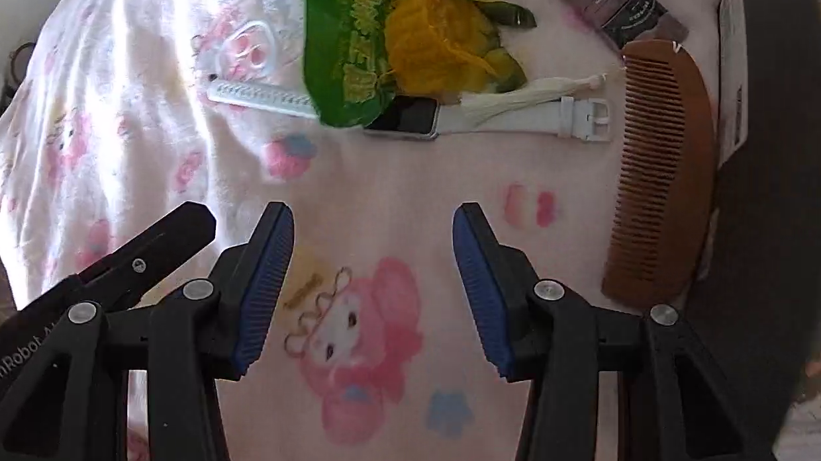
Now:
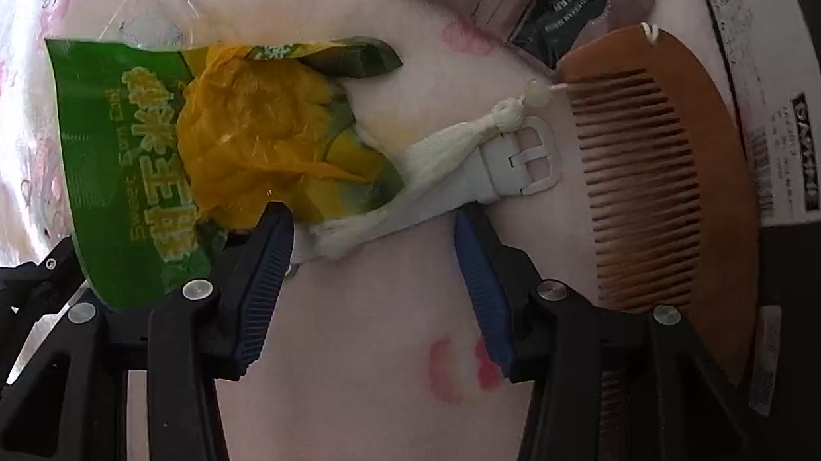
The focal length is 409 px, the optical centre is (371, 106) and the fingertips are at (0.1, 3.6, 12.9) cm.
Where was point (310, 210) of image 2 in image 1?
[462, 84]
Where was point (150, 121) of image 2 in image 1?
[361, 12]
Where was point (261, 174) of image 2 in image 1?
[445, 54]
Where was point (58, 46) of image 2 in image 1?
out of view
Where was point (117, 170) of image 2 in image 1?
[337, 32]
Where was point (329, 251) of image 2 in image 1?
[468, 115]
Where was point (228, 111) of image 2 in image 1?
[436, 14]
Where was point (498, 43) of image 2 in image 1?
[594, 29]
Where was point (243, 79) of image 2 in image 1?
[446, 1]
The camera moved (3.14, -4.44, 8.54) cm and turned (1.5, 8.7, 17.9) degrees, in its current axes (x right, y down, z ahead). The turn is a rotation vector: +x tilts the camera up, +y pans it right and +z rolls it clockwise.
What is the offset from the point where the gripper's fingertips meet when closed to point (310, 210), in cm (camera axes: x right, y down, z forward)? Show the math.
Match in image 1: (462, 84)
Lens distortion: small
Without the rotation = (462, 84) rotated by (-1.5, -8.7, -17.9) degrees = (390, 78)
Parallax in y = 78 - 210 = -132 px
Pixels from centre = 78 - 106 = -28 px
Depth = (focal length * move down - pixels from centre * move ahead) / parallax = (409 * (-4.44) - (-28) * 8.54) / (-132) = (-1815.96 - (-239.12)) / (-132) = -1576.84 / (-132) = 11.9 cm
Right of the camera: about -1.9 cm
Down from the camera: about 3.2 cm
From the fingertips = (right, down, depth) - fingertips = (-1.9, 3.2, 11.9) - (0.1, 3.6, 12.9) = (-2.0, -0.4, -1.0) cm
Between the fingers? yes
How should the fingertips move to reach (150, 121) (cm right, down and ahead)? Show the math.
Match in image 1: (361, 12)
Lens distortion: too large to triangulate
Estimated depth: about 13.5 cm
Right of the camera: about -8.2 cm
Down from the camera: about 0.6 cm
From the fingertips = (right, down, depth) - fingertips = (-8.2, 0.6, 13.5) - (0.1, 3.6, 12.9) = (-8.3, -3.0, 0.6) cm
Between the fingers? no
